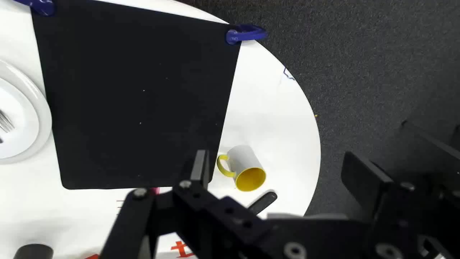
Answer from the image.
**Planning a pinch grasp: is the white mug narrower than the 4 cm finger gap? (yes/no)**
No

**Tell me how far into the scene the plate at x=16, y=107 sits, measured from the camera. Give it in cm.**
Approx. 48.0 cm

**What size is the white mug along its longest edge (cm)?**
Approx. 11.9 cm

